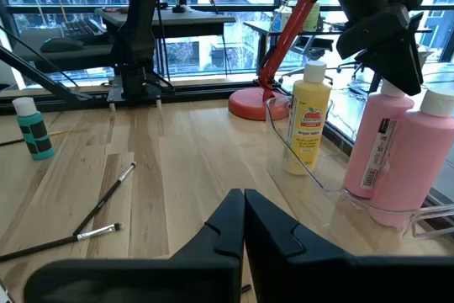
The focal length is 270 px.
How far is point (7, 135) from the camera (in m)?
0.523
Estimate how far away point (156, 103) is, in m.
0.664
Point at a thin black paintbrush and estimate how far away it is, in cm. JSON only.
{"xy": [115, 227], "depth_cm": 32.4}
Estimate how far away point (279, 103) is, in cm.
60.2
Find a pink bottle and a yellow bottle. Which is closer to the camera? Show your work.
Pink bottle: at (425, 135), depth ~ 26.2 cm
Yellow bottle: at (311, 91), depth ~ 35.1 cm
Compare the depths: 26.2 < 35.1
Answer: pink bottle
